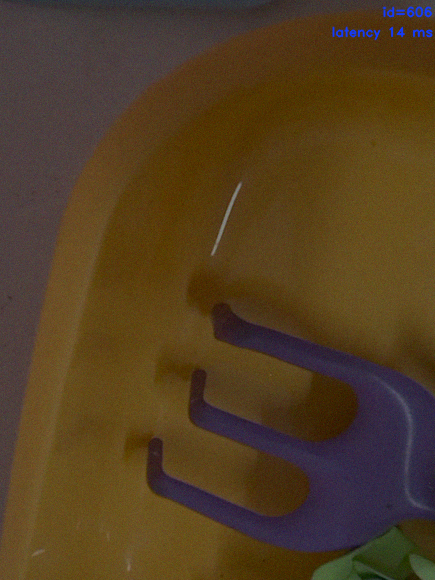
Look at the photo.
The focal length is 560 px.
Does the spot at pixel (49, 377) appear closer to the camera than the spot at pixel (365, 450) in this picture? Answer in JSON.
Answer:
{"estimate": true}
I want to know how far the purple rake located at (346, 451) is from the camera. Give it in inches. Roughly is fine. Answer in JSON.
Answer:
{"estimate_in": 6}
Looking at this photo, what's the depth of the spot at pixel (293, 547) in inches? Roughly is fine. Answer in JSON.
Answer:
{"estimate_in": 7}
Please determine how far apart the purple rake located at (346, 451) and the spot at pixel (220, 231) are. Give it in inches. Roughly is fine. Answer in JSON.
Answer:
{"estimate_in": 3}
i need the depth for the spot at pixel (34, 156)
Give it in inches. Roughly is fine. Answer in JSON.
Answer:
{"estimate_in": 7}
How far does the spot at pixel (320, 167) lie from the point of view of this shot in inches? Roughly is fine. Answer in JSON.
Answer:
{"estimate_in": 6}
